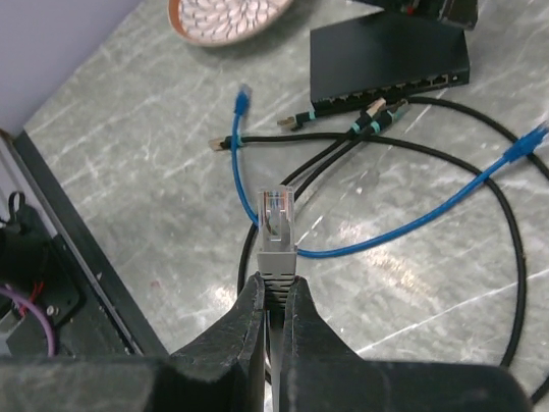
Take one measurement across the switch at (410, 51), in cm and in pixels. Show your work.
Real span ≈ 15.6 cm
Edges: (311, 71), (465, 41)
Apparent span = √((465 − 311)² + (71 − 41)²) = 157 px
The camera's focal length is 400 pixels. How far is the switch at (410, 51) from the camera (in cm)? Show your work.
Distance from the camera = focal length × real span ÷ apparent span = 400 × 15.6 ÷ 157 = 39.7 cm
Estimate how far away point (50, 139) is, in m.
0.602
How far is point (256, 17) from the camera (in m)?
0.517
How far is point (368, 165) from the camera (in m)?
0.403
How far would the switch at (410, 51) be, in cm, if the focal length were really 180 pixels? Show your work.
Distance from the camera = focal length × real span ÷ apparent span = 180 × 15.6 ÷ 157 = 17.9 cm
